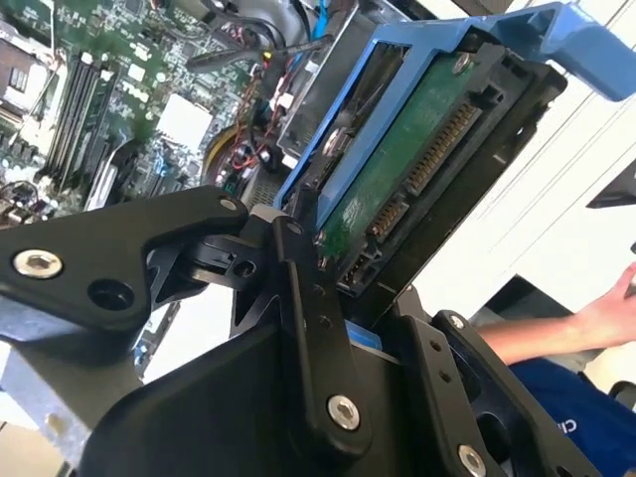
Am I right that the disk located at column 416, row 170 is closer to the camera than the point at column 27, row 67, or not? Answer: Yes
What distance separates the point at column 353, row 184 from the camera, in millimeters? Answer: ~132 mm
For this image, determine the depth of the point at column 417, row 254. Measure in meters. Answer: ~0.110 m
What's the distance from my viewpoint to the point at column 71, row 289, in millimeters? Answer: ~64 mm
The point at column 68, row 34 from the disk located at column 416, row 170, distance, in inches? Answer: ~16.8 in
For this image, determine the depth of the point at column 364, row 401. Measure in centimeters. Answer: ~7.1 cm
